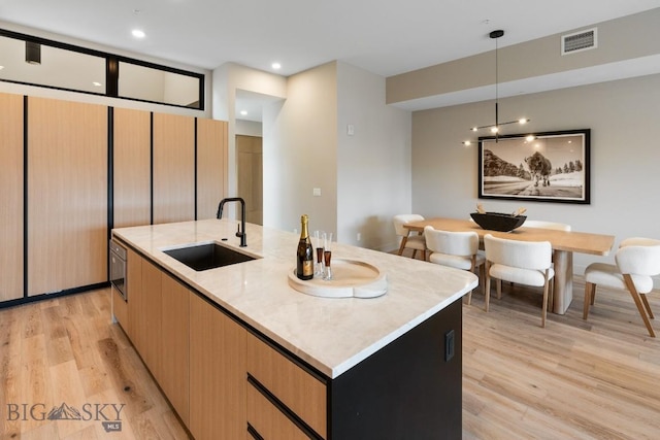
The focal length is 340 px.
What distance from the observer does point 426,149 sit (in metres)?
6.27

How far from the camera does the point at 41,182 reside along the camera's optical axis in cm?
360

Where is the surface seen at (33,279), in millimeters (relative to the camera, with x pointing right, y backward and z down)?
(-3180, -3617, 642)

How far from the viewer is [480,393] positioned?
213 cm

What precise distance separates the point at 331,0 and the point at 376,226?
344cm

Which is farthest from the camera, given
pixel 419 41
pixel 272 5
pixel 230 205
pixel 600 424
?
pixel 230 205

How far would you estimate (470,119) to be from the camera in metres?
5.66

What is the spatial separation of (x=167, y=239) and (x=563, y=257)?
3588 mm

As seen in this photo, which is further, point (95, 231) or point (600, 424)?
point (95, 231)

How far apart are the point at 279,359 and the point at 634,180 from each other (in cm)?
524

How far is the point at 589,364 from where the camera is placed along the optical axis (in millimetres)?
2443

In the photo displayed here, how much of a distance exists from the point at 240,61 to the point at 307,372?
4.98 metres

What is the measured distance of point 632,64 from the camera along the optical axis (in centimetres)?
371

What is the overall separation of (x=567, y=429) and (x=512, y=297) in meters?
2.17

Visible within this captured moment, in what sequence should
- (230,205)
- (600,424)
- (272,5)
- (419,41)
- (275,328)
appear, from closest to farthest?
(275,328) → (600,424) → (272,5) → (419,41) → (230,205)

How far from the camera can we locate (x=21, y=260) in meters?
3.55

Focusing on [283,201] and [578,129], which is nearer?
[578,129]

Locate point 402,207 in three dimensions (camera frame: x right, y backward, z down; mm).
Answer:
(1379, -6395, -235)

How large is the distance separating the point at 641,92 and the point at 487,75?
1812 millimetres

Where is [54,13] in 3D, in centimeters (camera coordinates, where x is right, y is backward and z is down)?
(-283, -346, -211)

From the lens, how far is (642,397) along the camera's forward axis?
2082 mm

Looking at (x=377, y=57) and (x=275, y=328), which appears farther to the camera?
(x=377, y=57)

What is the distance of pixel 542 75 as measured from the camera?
4137 millimetres
